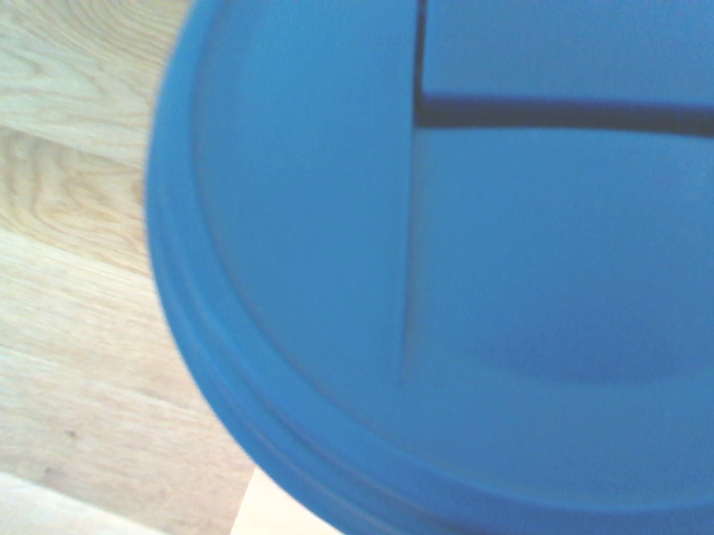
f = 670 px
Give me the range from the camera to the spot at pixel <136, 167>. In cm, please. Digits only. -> 33.1
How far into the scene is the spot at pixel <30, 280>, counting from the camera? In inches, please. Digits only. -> 12.3
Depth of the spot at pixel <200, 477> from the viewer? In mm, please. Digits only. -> 288
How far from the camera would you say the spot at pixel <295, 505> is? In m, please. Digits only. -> 0.284
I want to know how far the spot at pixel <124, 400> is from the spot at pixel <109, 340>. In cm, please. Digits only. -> 2.8
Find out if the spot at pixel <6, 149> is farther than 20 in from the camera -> no
